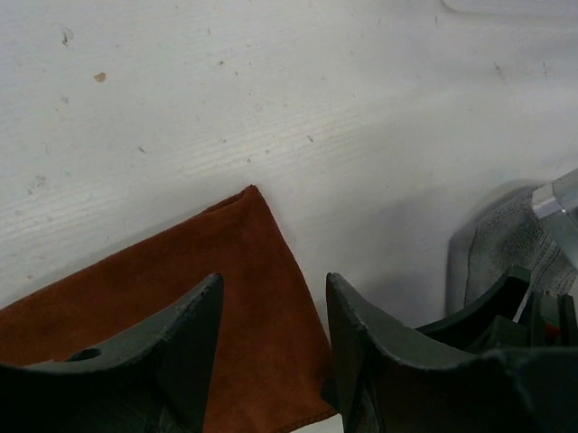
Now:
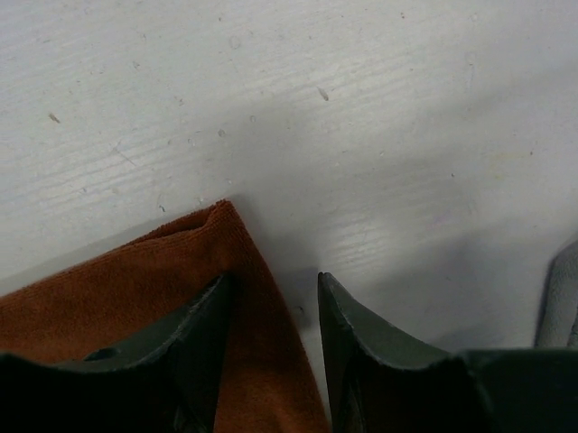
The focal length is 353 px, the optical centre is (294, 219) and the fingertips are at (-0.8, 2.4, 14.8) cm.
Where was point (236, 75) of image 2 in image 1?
[258, 126]
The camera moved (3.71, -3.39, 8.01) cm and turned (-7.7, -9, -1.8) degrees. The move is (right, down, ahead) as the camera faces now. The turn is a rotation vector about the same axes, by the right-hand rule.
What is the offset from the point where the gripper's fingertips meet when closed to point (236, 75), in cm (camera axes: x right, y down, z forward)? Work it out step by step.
Match in image 1: (258, 126)
Lens distortion: small
Without the rotation = (258, 126) rotated by (7.7, 9, 1.8) degrees = (317, 73)
Shift in x = 317 - 236 = 81 px
Pixels from centre = 317 - 294 = 23 px
Depth = (focal length * move right - pixels from centre * move ahead) / shift = (353 * 3.71 - 23 * 8.01) / 81 = (1309.63 - 184.23) / 81 = 1125.4 / 81 = 13.9 cm
Right of the camera = (x - centre x) * depth / focal length = (236 - 294) * 13.9 / 353 = -2.3 cm
Down from the camera = (y - centre y) * depth / focal length = (75 - 219) * 13.9 / 353 = -5.7 cm
From the fingertips = (right, down, depth) - fingertips = (-2.3, -5.7, 13.9) - (-0.8, 2.4, 14.8) = (-1.5, -8.1, -0.9) cm
Between the fingers? no
